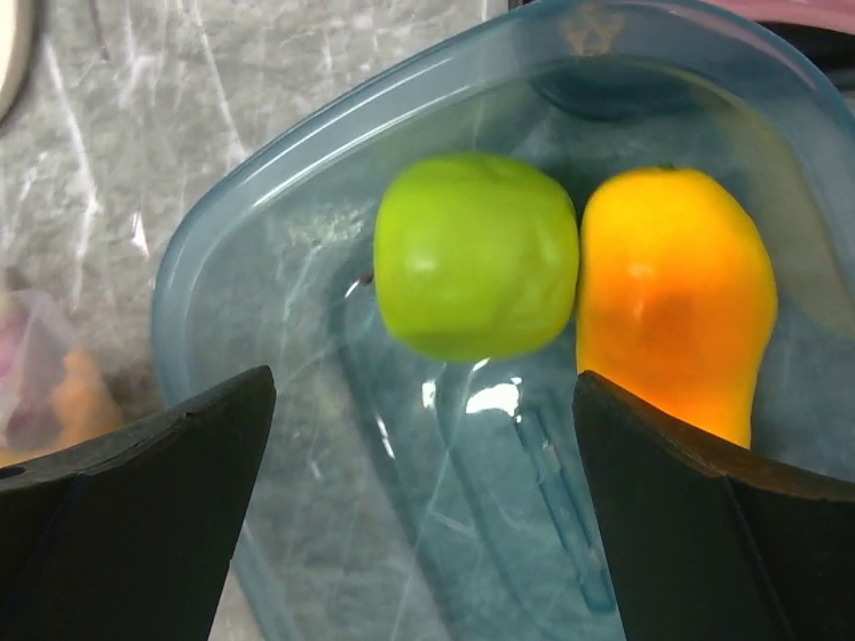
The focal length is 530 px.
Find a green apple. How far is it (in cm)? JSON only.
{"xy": [476, 234], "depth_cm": 16.3}
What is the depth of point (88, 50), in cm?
28.9
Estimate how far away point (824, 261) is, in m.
0.195
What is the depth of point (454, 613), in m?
0.286
